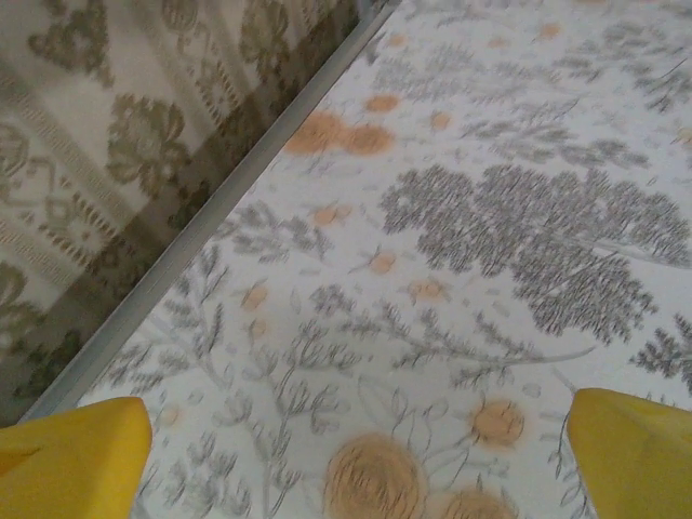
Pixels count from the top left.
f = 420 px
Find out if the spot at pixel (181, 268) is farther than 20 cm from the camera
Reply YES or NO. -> YES
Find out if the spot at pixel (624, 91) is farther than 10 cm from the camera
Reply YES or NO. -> YES
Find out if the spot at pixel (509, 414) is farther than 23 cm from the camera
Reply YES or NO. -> NO
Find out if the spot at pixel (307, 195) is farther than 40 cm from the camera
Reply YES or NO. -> NO
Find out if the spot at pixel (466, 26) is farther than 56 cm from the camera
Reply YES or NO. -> NO
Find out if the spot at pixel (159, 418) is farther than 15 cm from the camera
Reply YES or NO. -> YES
